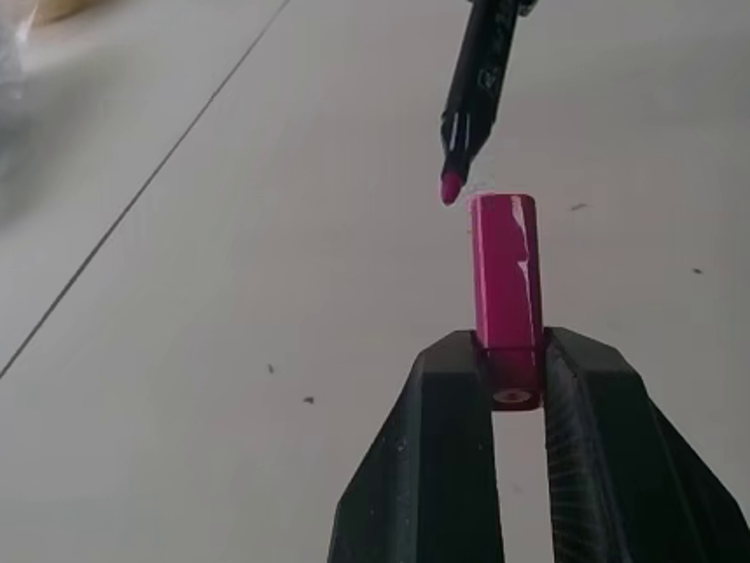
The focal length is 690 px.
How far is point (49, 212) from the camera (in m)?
0.296
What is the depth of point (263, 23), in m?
0.418
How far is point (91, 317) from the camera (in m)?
0.237
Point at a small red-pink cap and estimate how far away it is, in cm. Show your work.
Pixel: (507, 282)
Edge pixels: (501, 194), (514, 410)
Size in the image = sqrt((514 - 501)^2 + (410 - 194)^2) = 216 px
True size ≈ 3.2 cm
Distance from the camera = focal length * true size / size in the image = 690 * 3.2 / 216 = 10.2 cm
